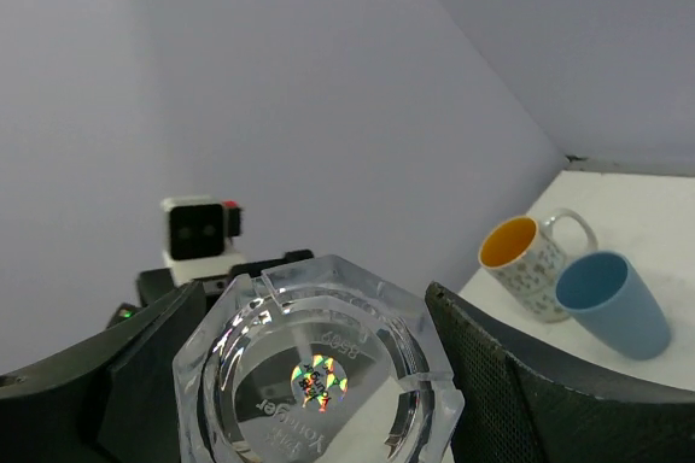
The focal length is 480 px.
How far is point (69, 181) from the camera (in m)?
0.688
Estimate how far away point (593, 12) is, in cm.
56.2
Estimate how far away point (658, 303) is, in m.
0.518
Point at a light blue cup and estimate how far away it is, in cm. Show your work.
Location: (611, 310)
Edges: (592, 332), (642, 282)
Size in the image = sqrt((642 - 592)^2 + (332 - 282)^2) = 71 px
Physical size: about 6.9 cm
Depth = focal length * physical size / size in the image = 480 * 6.9 / 71 = 46.6 cm
